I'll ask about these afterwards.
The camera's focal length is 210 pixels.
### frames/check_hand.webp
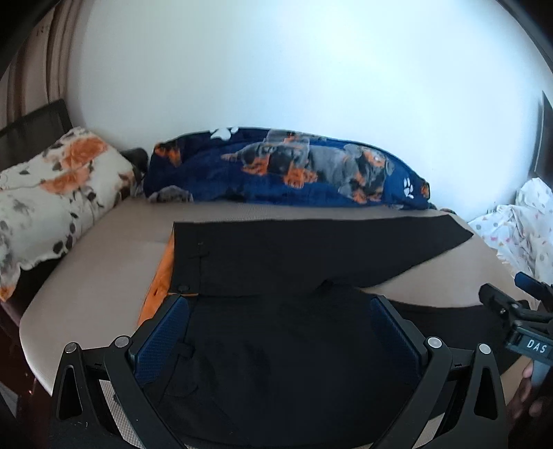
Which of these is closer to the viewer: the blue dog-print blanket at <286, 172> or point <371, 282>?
Point <371, 282>.

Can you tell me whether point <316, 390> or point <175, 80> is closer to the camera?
Point <316, 390>.

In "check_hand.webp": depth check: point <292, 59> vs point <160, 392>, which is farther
Point <292, 59>.

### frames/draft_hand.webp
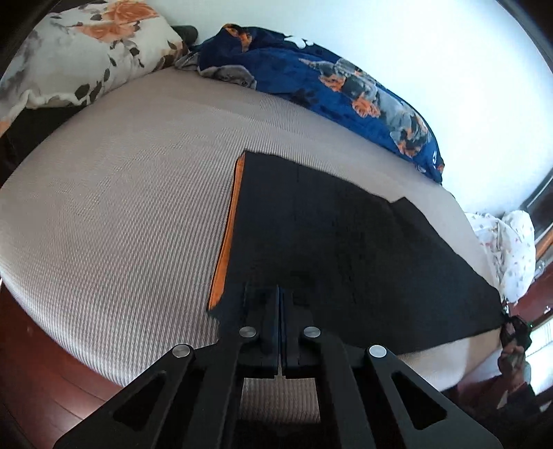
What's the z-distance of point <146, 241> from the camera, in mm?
139 millimeters.

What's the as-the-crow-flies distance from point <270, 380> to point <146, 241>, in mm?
134 millimeters.

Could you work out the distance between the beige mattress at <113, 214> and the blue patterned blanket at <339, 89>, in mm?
504 millimeters.

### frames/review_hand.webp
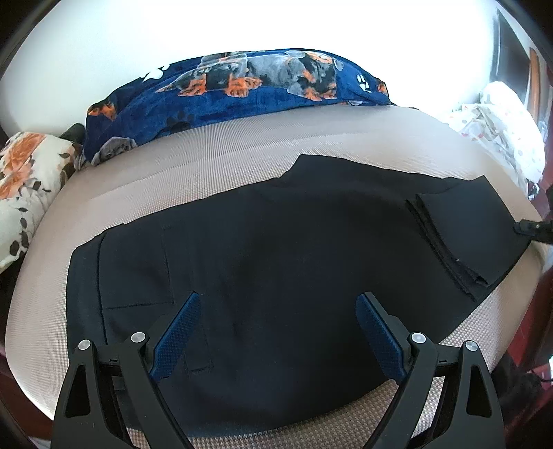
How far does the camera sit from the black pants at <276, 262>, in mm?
157 millimeters.

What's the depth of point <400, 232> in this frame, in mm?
175 millimeters.

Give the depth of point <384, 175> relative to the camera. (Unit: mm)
226 millimeters.

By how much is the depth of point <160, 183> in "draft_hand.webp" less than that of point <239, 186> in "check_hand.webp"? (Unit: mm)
314 millimeters.

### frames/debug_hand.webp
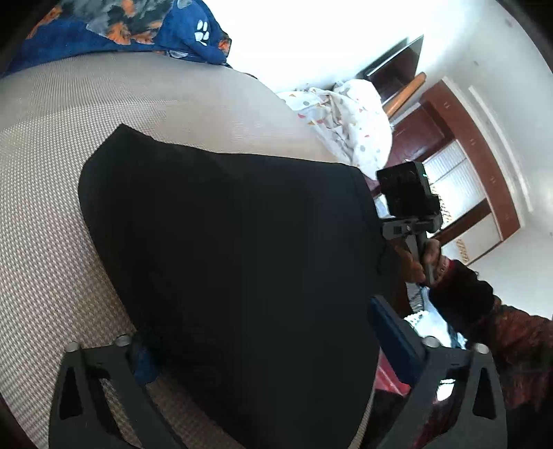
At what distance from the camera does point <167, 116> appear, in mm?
178 millimeters.

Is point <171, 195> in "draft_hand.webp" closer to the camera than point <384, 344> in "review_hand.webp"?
No.

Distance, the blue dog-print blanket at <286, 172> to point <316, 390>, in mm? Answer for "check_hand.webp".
440 millimeters.

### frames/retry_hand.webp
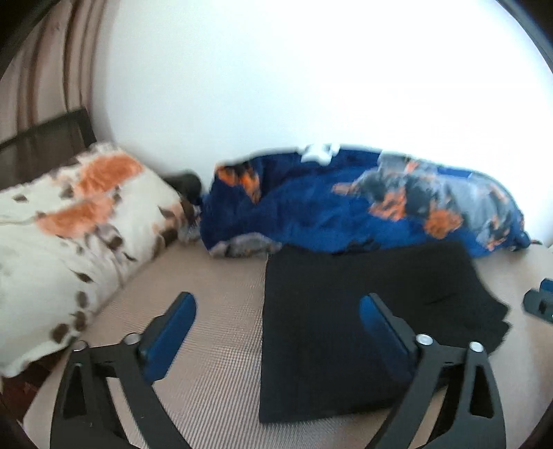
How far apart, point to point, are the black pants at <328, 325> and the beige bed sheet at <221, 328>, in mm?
117 millimeters.

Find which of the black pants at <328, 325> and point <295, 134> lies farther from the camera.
Point <295, 134>.

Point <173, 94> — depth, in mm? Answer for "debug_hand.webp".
203 millimeters.

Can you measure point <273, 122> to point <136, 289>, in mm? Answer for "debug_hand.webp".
383 millimeters.

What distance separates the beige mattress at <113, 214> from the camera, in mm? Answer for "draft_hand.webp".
137 millimeters.

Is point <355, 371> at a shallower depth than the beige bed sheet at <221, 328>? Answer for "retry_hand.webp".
Yes.

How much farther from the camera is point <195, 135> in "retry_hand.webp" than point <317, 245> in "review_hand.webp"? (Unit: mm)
308 millimeters.

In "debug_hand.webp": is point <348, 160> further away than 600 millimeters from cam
Yes.

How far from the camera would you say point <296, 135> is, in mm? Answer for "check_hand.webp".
559 millimeters.

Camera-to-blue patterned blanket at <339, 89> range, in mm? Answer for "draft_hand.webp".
402 millimeters.

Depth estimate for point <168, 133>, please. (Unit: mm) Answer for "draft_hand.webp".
215 millimeters.

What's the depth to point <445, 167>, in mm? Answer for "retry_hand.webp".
357 millimeters.

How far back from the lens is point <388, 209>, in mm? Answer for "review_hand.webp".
190 millimeters.

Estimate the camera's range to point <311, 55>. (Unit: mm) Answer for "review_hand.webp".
379 millimeters.

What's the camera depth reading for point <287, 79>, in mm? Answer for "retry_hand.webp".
387 millimeters.

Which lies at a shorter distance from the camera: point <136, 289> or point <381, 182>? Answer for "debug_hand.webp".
Point <136, 289>.

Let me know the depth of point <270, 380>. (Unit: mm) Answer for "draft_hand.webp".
119 millimeters.

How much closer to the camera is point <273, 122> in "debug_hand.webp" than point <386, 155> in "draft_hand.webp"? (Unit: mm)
102 millimeters.

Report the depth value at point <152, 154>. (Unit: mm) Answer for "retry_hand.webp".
512 millimeters.

